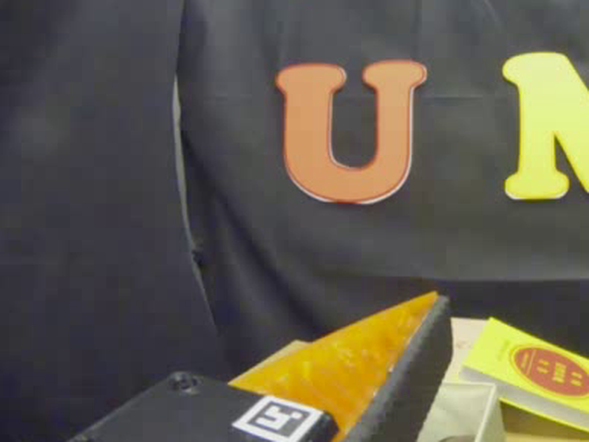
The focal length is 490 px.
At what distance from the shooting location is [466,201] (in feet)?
2.810

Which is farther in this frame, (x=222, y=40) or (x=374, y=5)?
(x=222, y=40)

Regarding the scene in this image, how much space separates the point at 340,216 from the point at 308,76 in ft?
1.111

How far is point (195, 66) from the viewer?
117.0 cm

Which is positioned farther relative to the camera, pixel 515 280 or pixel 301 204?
pixel 301 204

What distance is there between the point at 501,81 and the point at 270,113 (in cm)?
51.4

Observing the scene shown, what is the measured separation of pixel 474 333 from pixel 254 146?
636mm

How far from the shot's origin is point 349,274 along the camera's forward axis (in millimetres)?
1002

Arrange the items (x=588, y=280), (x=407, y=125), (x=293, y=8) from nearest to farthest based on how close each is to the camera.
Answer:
(x=588, y=280)
(x=407, y=125)
(x=293, y=8)

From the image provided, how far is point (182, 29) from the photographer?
117.9 cm

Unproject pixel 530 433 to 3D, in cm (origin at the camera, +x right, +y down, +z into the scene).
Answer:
(28.3, 38.2, 61.6)

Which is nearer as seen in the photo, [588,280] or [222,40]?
[588,280]

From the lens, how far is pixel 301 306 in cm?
108.2

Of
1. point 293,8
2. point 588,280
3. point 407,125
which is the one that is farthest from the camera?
point 293,8

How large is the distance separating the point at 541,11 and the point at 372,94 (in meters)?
0.384

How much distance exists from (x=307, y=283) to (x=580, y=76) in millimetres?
739

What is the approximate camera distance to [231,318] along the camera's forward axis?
120.9 cm

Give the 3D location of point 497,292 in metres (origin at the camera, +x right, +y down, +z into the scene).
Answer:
(0.358, 0.158, 0.849)

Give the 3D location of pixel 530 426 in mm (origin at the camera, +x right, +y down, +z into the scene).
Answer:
(292, 376, 633)

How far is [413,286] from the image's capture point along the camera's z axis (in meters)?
0.932

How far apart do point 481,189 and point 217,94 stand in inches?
26.17

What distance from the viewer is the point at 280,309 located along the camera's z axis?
3.690ft

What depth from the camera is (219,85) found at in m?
1.133
